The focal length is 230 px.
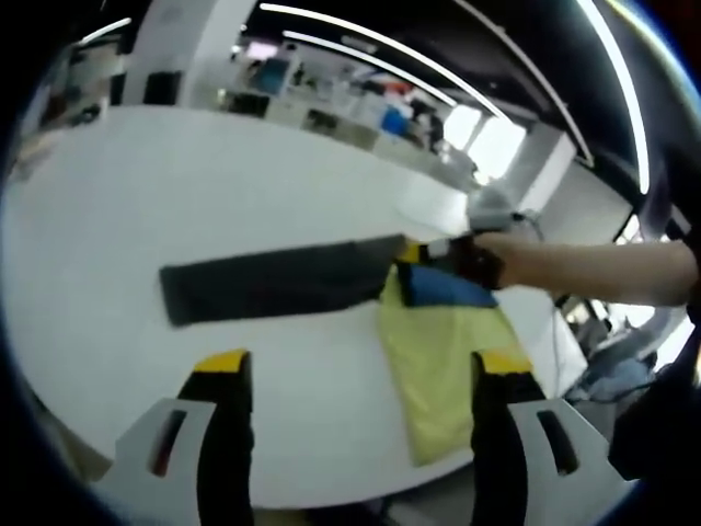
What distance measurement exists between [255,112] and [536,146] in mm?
5429

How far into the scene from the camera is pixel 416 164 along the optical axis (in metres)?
2.47

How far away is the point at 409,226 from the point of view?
0.60 metres

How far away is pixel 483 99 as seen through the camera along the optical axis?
4263mm

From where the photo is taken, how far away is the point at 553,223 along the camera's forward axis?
3.71 meters

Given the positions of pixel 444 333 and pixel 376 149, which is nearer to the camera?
pixel 444 333

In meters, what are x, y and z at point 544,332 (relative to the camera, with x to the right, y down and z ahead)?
(0.553, 0.226, 0.506)

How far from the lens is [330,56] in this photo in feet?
17.70

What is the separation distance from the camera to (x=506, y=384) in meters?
0.07

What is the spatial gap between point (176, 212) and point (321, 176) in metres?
0.40

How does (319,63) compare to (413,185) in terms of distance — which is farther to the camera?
(319,63)

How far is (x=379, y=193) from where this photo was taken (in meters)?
0.69

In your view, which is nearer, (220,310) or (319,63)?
(220,310)

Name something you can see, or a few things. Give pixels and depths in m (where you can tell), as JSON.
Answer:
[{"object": "white table", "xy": [164, 175]}, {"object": "blue sleeve", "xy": [447, 289], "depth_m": 0.440}]

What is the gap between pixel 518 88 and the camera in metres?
2.86

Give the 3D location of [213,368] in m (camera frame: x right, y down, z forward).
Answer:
(-0.070, 0.053, 0.086)

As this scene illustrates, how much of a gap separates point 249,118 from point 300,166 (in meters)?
0.50

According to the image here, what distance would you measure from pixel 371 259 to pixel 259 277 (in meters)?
0.20
